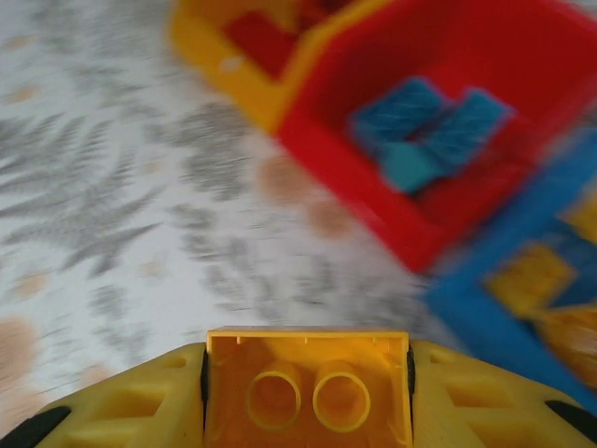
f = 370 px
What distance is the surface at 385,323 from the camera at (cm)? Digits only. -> 21.3
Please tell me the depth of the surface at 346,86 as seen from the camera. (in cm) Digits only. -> 22.4
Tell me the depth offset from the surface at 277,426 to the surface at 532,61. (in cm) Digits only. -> 16.5
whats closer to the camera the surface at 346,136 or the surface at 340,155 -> surface at 340,155
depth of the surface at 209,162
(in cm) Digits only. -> 25.3
